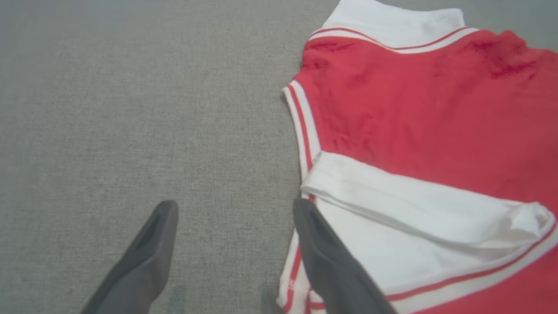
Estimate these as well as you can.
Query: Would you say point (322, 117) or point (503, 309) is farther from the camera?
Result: point (322, 117)
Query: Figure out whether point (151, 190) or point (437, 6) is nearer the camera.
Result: point (151, 190)
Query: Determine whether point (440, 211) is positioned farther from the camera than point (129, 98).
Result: nope
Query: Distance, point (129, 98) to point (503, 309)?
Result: 10.3 inches
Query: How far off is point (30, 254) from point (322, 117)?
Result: 7.7 inches
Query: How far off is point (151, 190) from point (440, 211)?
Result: 6.5 inches
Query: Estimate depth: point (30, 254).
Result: 5.3 inches
